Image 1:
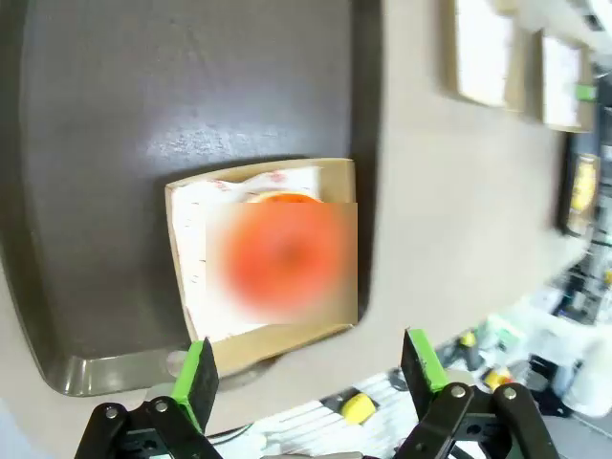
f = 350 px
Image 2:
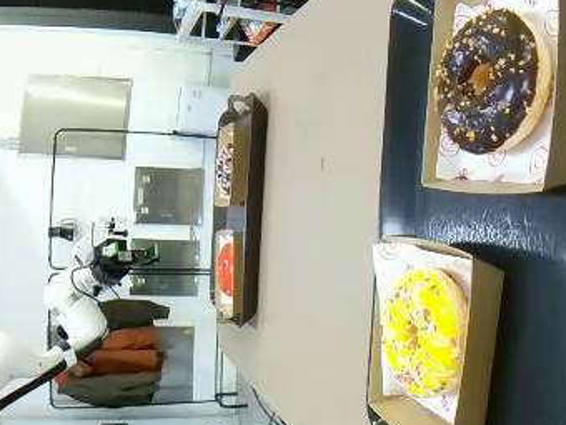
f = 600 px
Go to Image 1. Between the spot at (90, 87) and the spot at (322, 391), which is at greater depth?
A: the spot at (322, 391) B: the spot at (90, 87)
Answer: A: the spot at (322, 391)
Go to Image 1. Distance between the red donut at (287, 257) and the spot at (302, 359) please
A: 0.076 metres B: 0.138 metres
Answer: B: 0.138 metres
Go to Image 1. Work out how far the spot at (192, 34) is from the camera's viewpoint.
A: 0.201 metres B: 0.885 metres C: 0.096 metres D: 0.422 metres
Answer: A: 0.201 metres
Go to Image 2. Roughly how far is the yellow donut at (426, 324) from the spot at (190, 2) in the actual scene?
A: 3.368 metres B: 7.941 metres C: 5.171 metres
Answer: A: 3.368 metres
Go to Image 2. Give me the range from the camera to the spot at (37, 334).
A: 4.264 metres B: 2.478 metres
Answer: A: 4.264 metres
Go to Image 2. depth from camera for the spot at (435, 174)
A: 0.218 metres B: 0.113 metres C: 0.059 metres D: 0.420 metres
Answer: D: 0.420 metres
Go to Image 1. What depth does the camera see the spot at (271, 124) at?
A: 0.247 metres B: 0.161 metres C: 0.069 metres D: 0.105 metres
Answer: A: 0.247 metres
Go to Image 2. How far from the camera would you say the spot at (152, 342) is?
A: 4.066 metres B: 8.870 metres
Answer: A: 4.066 metres
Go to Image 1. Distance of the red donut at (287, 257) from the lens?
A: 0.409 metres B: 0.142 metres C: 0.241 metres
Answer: C: 0.241 metres
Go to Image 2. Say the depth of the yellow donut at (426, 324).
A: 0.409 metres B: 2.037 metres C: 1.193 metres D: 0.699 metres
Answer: A: 0.409 metres
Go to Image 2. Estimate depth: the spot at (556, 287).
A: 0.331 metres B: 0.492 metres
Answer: A: 0.331 metres
